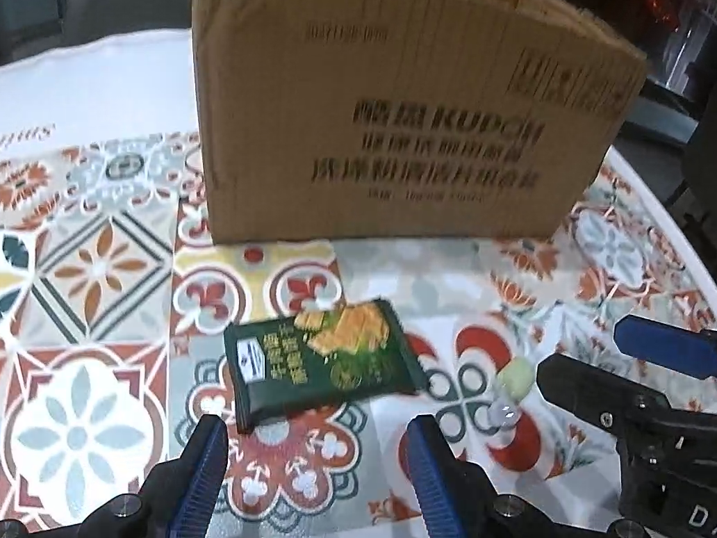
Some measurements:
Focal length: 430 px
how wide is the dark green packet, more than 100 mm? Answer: No.
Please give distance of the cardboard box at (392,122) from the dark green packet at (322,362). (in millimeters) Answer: About 113 mm.
